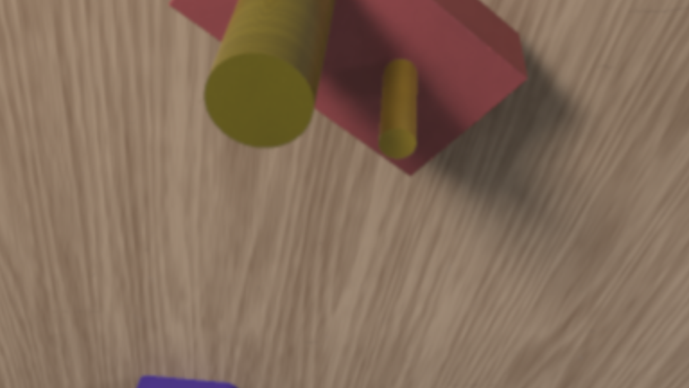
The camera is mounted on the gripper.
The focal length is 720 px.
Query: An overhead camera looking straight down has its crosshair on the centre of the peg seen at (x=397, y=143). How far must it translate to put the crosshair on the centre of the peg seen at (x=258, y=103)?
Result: 42 millimetres.
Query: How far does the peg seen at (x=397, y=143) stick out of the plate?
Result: 36 millimetres.
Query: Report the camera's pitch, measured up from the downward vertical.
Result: 40 deg.
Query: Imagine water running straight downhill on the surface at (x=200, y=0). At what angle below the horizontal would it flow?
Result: 0 deg.
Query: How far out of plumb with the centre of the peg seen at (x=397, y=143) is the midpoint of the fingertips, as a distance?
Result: 21 millimetres.
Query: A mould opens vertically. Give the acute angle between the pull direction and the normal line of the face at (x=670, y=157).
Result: 0 deg.
